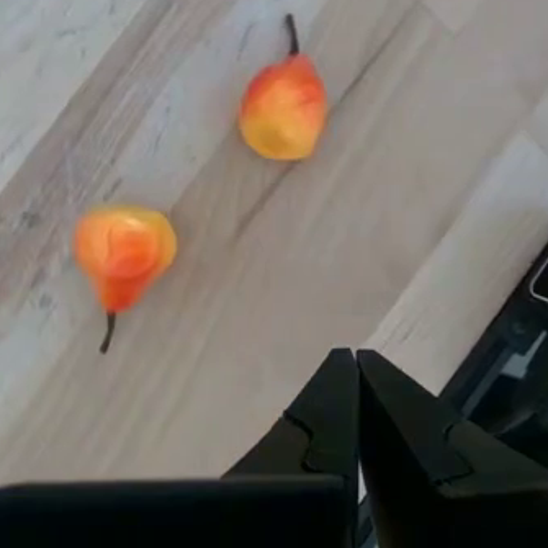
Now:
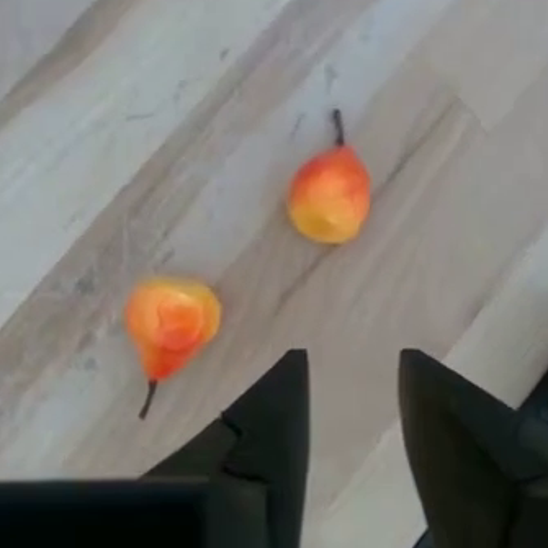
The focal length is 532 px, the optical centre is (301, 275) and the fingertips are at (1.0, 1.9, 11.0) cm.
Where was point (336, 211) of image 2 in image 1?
[292, 126]
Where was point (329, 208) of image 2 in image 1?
[284, 123]
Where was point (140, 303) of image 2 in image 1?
[89, 234]
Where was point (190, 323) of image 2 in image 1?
[143, 251]
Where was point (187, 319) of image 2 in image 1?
[139, 248]
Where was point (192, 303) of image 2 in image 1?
[144, 230]
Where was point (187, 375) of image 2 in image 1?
[148, 306]
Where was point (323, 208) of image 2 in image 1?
[277, 124]
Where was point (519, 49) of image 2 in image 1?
out of view
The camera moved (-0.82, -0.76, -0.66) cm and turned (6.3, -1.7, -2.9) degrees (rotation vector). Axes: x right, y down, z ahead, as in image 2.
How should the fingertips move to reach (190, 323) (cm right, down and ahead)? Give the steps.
In image 1: (143, 251)
Lens distortion: small
Without the rotation = (143, 251) rotated by (-6.3, 1.7, 2.9) degrees = (160, 302)
Disparity in x = 160 − 190 = -30 px
Pixels from centre = 160 − 301 = -141 px
Depth = (focal length × move right − pixels from centre × move ahead) ÷ disparity = (532 × (-0.82) − (-141) × (-0.66)) ÷ (-30) = (-436.24 − 93.06) ÷ (-30) = -529.3 ÷ (-30) = 17.6 cm
Right of the camera = (x − centre x) × depth ÷ focal length = (190 − 301) × 17.6 ÷ 532 = -3.7 cm
Down from the camera = (y − centre y) × depth ÷ focal length = (323 − 275) × 17.6 ÷ 532 = 1.6 cm
Offset = (right, down, depth) − fingertips = (-3.7, 1.6, 17.6) − (1.0, 1.9, 11.0) = (-4.7, -0.3, 6.6) cm
Between the fingers? no
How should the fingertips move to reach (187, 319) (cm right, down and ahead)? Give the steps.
In image 1: (139, 248)
Lens distortion: small
Without the rotation = (139, 248) rotated by (-6.3, 1.7, 2.9) degrees = (156, 299)
Disparity in x = 156 − 187 = -31 px
Pixels from centre = 156 − 301 = -145 px
Depth = (focal length × move right − pixels from centre × move ahead) ÷ disparity = (532 × (-0.82) − (-145) × (-0.66)) ÷ (-31) = (-436.24 − 95.7) ÷ (-31) = -531.94 ÷ (-31) = 17.2 cm
Right of the camera = (x − centre x) × depth ÷ focal length = (187 − 301) × 17.2 ÷ 532 = -3.7 cm
Down from the camera = (y − centre y) × depth ÷ focal length = (319 − 275) × 17.2 ÷ 532 = 1.4 cm
Offset = (right, down, depth) − fingertips = (-3.7, 1.4, 17.2) − (1.0, 1.9, 11.0) = (-4.7, -0.5, 6.2) cm
Between the fingers? no
